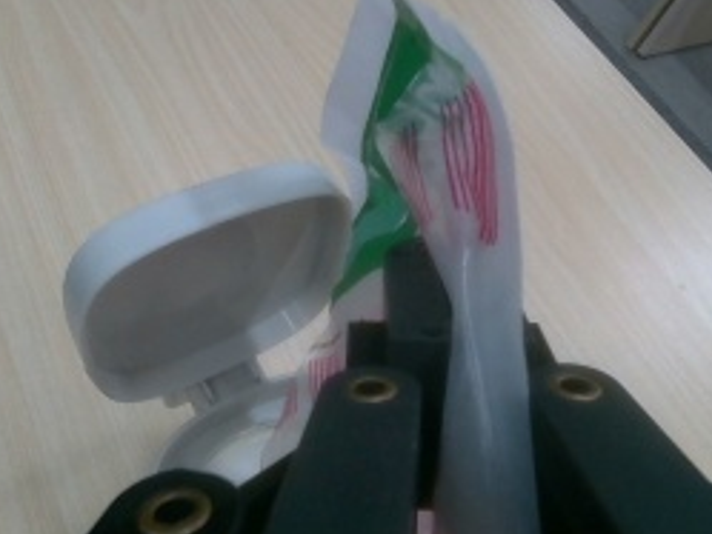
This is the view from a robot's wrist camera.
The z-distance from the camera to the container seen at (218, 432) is 0.188 m.
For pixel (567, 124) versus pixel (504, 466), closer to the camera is pixel (504, 466).
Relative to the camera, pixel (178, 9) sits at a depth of 0.415 m.
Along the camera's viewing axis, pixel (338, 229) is 0.170 m out.
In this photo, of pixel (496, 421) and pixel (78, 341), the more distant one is pixel (78, 341).
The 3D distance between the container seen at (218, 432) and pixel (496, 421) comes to 0.131 m.
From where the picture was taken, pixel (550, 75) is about 0.487 m away.
